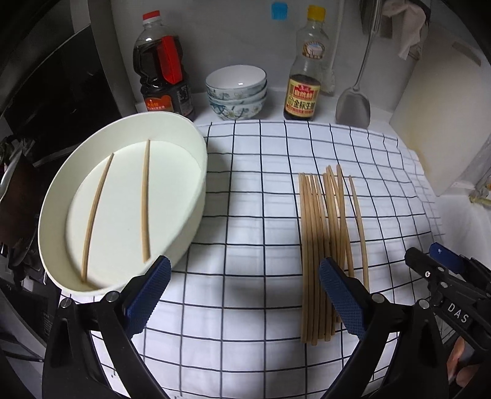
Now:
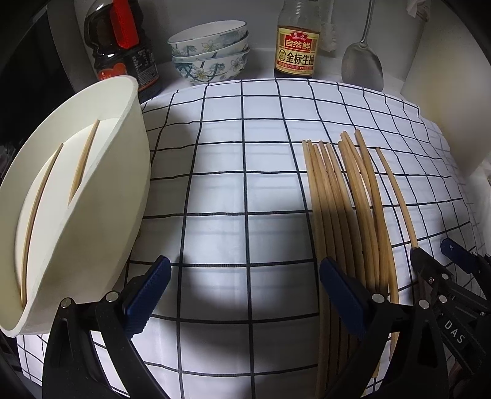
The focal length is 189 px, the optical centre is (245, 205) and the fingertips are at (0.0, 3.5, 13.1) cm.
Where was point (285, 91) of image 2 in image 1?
[291, 132]
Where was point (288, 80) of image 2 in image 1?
[293, 123]
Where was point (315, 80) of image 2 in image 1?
[313, 123]
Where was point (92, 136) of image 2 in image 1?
[148, 153]
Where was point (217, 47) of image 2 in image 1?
[245, 96]
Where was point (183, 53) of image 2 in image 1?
[219, 97]
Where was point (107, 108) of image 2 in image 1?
[163, 134]
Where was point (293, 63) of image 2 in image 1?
[298, 108]
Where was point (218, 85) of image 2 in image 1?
[243, 124]
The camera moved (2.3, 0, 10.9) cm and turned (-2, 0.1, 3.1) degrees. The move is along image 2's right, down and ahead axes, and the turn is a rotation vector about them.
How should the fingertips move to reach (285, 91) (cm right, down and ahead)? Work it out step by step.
In image 1: (291, 132)
Lens distortion: too large to triangulate
Estimated depth ≈ 20.8 cm
Right of the camera ≈ 5.2 cm
Down from the camera ≈ -14.8 cm
From the fingertips = (right, down, depth) - fingertips = (5.2, -14.8, 20.8) - (0.0, 3.5, 13.1) = (5.2, -18.3, 7.7) cm
Would closing now pinch that exact spot? no
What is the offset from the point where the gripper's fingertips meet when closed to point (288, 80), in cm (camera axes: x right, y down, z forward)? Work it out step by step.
In image 1: (293, 123)
Lens distortion: too large to triangulate
Estimated depth ≈ 21.5 cm
Right of the camera ≈ 6.0 cm
Down from the camera ≈ -17.3 cm
From the fingertips = (right, down, depth) - fingertips = (6.0, -17.3, 21.5) - (0.0, 3.5, 13.1) = (6.0, -20.8, 8.4) cm
Would closing now pinch that exact spot? no
